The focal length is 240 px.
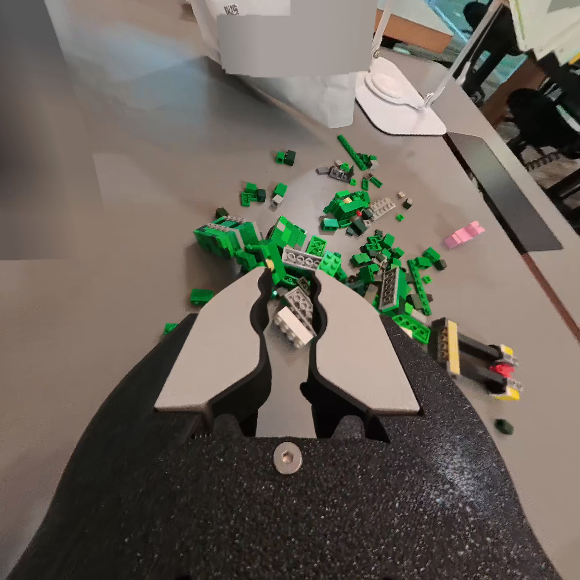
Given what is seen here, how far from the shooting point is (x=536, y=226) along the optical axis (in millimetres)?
382

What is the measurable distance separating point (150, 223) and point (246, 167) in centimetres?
12.1

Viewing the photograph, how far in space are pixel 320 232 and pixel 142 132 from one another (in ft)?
0.683

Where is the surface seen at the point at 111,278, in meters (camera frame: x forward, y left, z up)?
(0.181, 0.132, 0.009)

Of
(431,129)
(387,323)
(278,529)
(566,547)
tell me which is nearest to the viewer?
(278,529)

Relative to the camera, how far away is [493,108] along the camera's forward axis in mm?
2039

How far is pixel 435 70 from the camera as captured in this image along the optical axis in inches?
21.87

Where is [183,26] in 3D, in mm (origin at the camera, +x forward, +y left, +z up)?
(350, 153, 379)

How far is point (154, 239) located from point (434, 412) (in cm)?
21.8

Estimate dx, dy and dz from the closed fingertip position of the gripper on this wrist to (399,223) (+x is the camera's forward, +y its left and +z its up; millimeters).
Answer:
(154, -134, 72)

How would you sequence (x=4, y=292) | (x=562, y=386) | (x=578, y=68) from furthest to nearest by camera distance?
(x=578, y=68)
(x=562, y=386)
(x=4, y=292)

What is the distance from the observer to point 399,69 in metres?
0.501

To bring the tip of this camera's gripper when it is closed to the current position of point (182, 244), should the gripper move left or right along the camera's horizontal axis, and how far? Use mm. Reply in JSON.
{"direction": "left", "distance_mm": 92}

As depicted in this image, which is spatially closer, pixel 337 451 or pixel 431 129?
pixel 337 451

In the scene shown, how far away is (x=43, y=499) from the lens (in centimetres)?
12.6

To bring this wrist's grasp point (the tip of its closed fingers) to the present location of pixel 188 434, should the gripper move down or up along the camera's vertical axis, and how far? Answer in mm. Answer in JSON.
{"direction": "down", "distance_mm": 44}

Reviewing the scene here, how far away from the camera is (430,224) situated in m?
0.313

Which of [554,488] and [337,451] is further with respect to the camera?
[554,488]

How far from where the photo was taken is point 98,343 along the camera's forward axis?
0.161 meters

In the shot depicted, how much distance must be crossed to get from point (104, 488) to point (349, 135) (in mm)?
416

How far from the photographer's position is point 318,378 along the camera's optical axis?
0.070 metres

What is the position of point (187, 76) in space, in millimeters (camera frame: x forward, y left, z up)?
(303, 128, 266)

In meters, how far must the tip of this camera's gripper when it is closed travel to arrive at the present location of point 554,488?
0.290

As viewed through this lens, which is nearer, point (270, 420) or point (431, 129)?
point (270, 420)

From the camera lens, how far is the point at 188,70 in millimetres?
309

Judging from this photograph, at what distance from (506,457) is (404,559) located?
255mm

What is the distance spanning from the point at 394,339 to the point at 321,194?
0.236m
